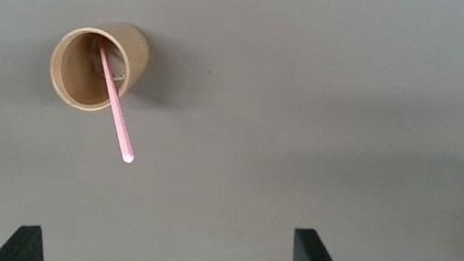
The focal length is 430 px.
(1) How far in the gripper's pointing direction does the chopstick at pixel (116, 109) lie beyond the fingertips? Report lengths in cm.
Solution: 24.1 centimetres
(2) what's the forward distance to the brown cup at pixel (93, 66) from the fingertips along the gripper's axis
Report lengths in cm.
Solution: 36.5 centimetres
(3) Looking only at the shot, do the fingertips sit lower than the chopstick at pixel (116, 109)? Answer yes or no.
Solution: Yes
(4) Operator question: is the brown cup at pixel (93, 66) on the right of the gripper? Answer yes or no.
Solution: No
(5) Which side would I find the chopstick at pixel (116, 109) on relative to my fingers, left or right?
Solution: Left
